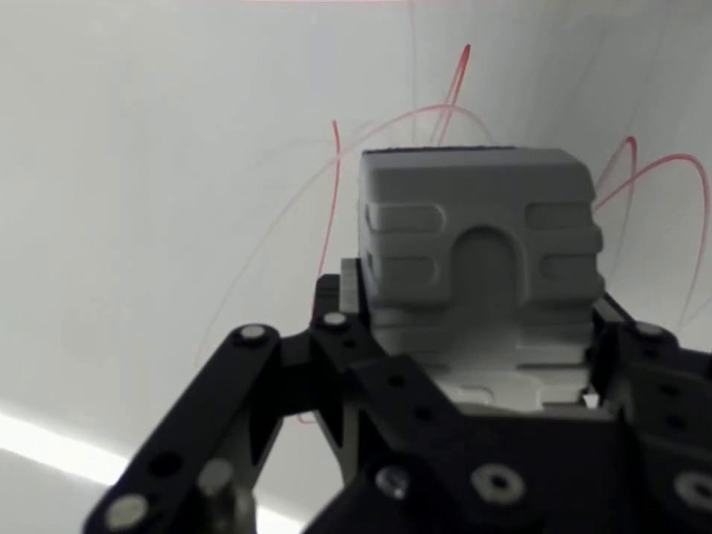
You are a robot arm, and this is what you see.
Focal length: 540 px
<question>Work out how much farther the surface at 203,33 lies from the camera than the duster at pixel 483,256 does. [centimeters]</question>
<answer>About 15 cm.</answer>
<question>Tell me how far into the scene the surface at 521,90 sits, measured from the camera. [centimeters]</question>
<answer>About 28 cm.</answer>
<question>The surface at 357,73 — depth, in centimeters?</question>
<answer>About 28 cm.</answer>
<question>Answer this for the image: the surface at 562,228 closer to the camera than the surface at 325,57? Return a boolean.</question>
<answer>True</answer>
<question>So how far is the surface at 172,170 from the duster at pixel 483,256, in centimeters?</question>
<answer>About 22 cm.</answer>
<question>If I'm looking through this camera, how far away is the surface at 172,170, in centimeters?</question>
<answer>About 30 cm.</answer>
